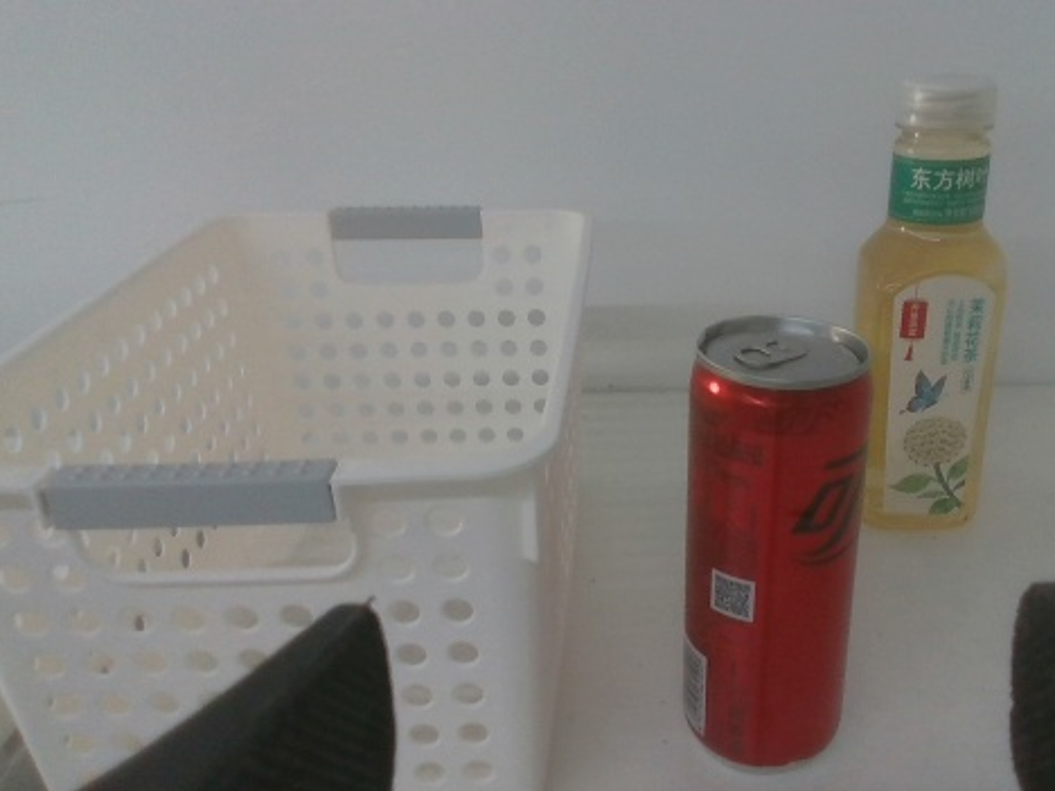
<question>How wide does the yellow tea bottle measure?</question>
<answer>6.0 cm</answer>
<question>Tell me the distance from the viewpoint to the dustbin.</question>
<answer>52.6 cm</answer>
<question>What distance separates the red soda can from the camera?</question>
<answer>30.5 cm</answer>
